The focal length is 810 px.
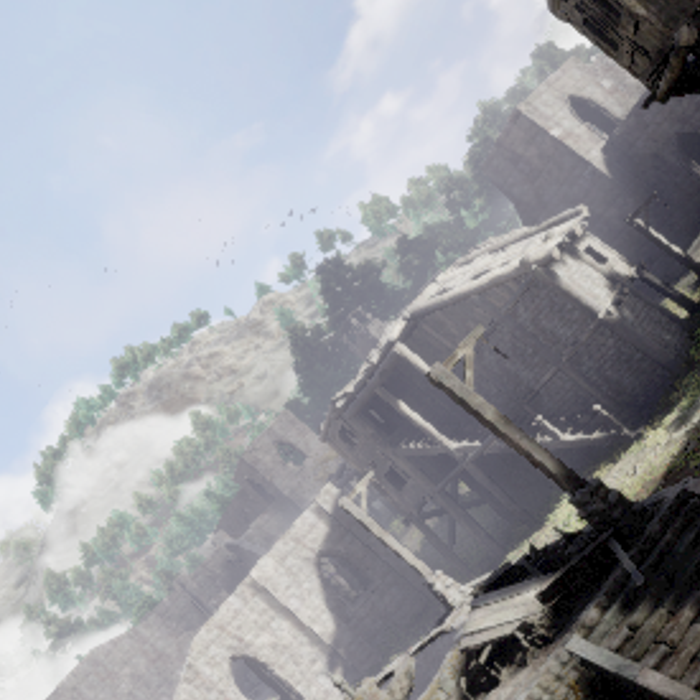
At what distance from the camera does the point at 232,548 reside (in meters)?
64.7

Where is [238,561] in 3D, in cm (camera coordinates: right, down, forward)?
(-947, 1796, 6597)

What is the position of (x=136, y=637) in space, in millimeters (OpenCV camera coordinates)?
(-15247, 20641, 54348)

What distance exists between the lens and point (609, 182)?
142 feet

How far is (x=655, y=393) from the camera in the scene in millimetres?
31433

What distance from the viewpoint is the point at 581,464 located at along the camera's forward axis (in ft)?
112

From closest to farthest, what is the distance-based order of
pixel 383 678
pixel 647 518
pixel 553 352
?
pixel 647 518
pixel 383 678
pixel 553 352

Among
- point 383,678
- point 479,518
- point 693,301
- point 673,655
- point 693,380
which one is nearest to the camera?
point 673,655

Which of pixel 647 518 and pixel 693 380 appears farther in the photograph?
pixel 693 380

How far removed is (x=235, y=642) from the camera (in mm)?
36927

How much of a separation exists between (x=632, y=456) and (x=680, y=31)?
1766cm

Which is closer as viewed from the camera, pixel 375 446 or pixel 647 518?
pixel 647 518

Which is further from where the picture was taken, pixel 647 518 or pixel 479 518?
pixel 479 518

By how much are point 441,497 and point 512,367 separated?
6.27 m

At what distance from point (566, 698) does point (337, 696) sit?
26.4 metres

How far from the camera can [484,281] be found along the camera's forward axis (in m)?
32.9

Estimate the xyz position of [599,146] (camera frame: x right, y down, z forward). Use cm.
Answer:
(1184, -946, 4406)

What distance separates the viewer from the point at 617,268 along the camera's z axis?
113ft

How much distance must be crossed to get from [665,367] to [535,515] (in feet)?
26.9

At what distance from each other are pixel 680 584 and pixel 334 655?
2702 centimetres

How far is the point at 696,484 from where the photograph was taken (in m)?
14.9

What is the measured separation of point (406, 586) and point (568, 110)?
25.1 meters

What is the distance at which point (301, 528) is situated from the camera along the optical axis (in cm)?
3993
